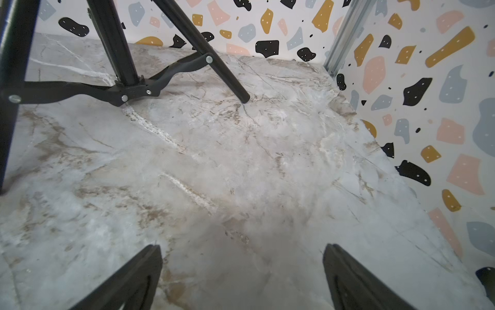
<question>Along the gripper's forward direction, how far do the fingertips have left to the black tripod seen at [57, 88]?</question>
<answer>Approx. 96 millimeters.</answer>
<question>With respect to the gripper, is the black tripod seen at [57, 88] located on the left or on the right?</question>
<answer>Left.</answer>
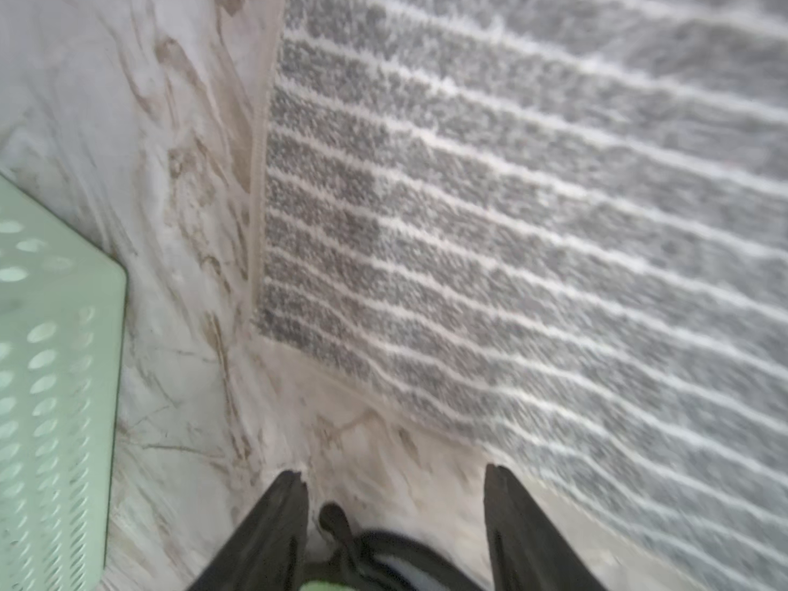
<question>Along the gripper's forward direction, how far do the fingertips have left to the mint perforated basket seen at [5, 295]?</question>
<answer>Approx. 50 millimeters.</answer>
<question>With respect to the gripper, is the mint perforated basket located on the left or on the right?</question>
<answer>Left.</answer>
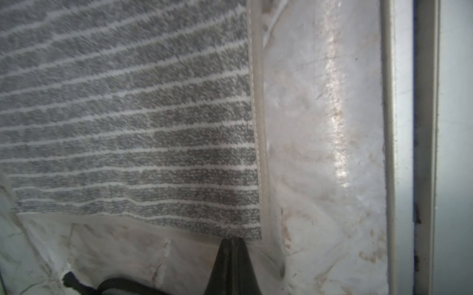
<question>Along the gripper's forward direction, how far do the fingertips have left to the grey striped dishcloth?</question>
<answer>Approx. 47 millimeters.</answer>
<question>With respect to the gripper, is the grey striped dishcloth located on the left or on the right?</question>
<answer>Left.</answer>
